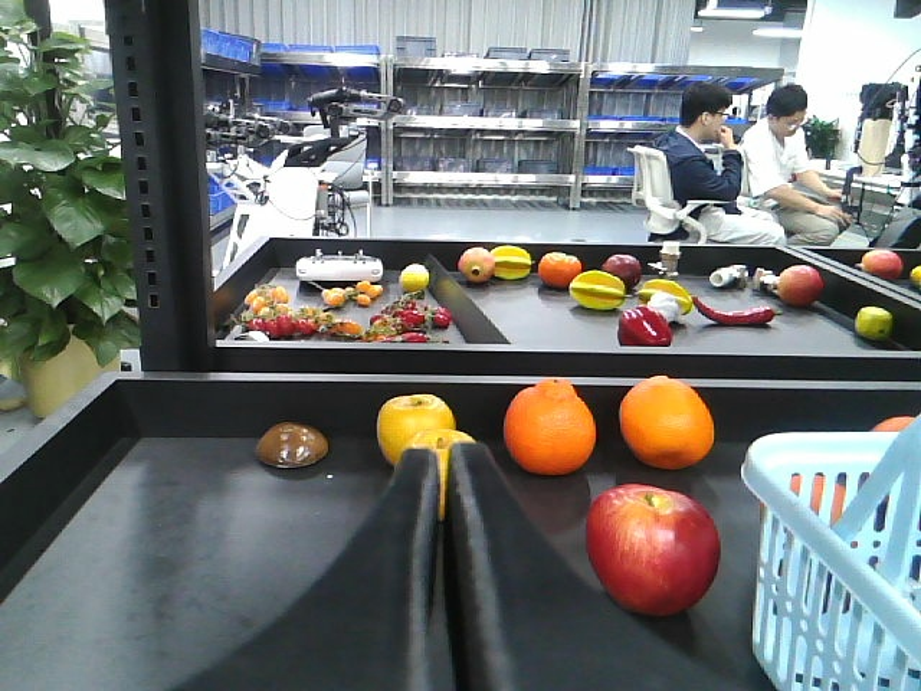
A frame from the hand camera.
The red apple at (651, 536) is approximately 0.096 m in width.
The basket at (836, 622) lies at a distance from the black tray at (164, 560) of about 0.485 m.
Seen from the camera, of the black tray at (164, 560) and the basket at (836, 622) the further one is the black tray.
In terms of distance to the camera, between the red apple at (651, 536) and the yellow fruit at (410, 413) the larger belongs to the yellow fruit.
